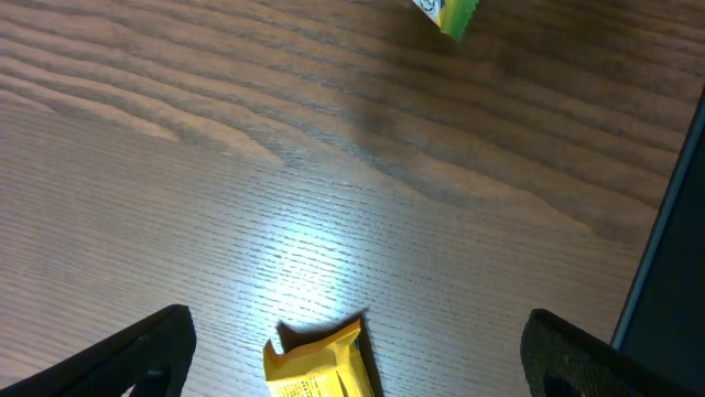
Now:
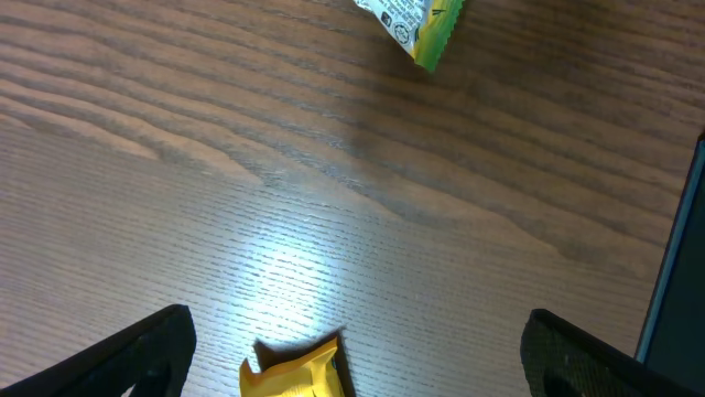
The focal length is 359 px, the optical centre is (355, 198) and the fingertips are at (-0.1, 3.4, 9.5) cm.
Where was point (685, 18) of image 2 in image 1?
out of view
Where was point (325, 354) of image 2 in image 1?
[348, 336]
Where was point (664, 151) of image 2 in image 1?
out of view
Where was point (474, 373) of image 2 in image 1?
[500, 356]
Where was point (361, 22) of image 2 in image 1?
out of view
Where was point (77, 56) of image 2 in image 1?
[97, 38]
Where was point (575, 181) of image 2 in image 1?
[611, 155]
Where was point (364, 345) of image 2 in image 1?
[387, 327]
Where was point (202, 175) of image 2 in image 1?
[222, 156]
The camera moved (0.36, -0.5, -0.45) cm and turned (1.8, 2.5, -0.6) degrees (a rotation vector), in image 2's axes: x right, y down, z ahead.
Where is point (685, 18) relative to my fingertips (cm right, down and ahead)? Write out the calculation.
Match in image 1: out of view, so can't triangulate
Estimated depth ≈ 16.3 cm
Right of the camera ≈ 15.1 cm
Down from the camera ≈ -8.3 cm
Offset = (right, down, depth) - fingertips = (15.1, -8.3, 16.3) - (-0.1, 3.4, 9.5) = (15.2, -11.7, 6.8) cm
Between the fingers? no
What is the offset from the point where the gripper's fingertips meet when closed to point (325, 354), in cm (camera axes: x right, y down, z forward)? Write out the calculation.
Match in image 1: (348, 336)
Lens distortion: small
With the camera's turn undone = (348, 336) rotated by (-1.8, -2.5, 0.6) degrees = (331, 349)
Disparity in x = 331 - 325 = 6 px, too small to triangulate
Estimated depth ≈ 19.4 cm
Right of the camera = (x - centre x) · depth / focal length = (325 - 355) · 19.4 / 359 = -1.6 cm
Down from the camera = (y - centre y) · depth / focal length = (354 - 198) · 19.4 / 359 = 8.4 cm
Offset = (right, down, depth) - fingertips = (-1.6, 8.4, 19.4) - (-0.1, 3.4, 9.5) = (-1.5, 5.0, 9.9) cm
Between the fingers? no
